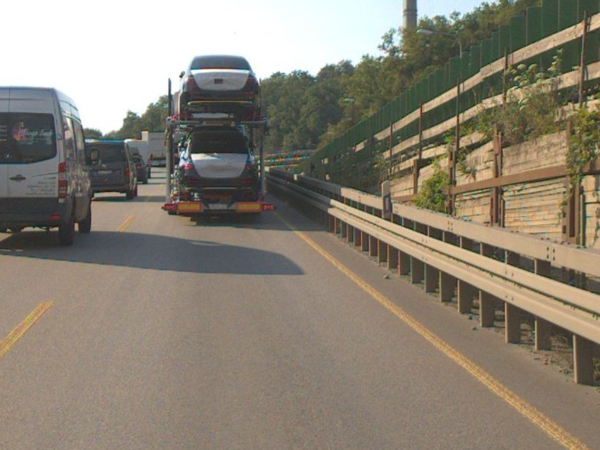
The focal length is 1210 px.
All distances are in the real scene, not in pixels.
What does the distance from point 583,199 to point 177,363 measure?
454 cm

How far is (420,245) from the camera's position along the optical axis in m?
15.3

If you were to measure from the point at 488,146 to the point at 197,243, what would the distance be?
7520 mm

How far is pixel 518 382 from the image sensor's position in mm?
8823

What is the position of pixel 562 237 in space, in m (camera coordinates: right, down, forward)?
(2.20, 0.09, 10.30)

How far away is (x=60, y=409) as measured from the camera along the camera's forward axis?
751cm

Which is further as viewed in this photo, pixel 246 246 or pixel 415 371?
pixel 246 246

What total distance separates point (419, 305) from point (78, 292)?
3937mm

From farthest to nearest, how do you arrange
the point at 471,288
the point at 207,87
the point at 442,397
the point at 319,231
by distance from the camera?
the point at 207,87, the point at 319,231, the point at 471,288, the point at 442,397

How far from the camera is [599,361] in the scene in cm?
942

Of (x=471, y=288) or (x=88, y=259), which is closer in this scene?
(x=471, y=288)

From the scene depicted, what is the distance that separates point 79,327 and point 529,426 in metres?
5.17

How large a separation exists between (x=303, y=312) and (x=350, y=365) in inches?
123

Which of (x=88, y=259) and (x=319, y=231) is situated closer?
(x=88, y=259)

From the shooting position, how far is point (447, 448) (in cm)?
682

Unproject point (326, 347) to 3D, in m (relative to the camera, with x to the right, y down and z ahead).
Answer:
(0.22, 0.98, 10.23)

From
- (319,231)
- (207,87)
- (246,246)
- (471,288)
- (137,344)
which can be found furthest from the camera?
(207,87)

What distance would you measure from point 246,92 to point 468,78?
27.9 feet

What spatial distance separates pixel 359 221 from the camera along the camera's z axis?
20864 millimetres

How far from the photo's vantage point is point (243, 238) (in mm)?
22821

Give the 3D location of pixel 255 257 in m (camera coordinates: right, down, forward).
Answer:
(-0.71, 0.49, 19.25)

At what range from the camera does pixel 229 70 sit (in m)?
26.9

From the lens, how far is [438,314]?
12.6 metres
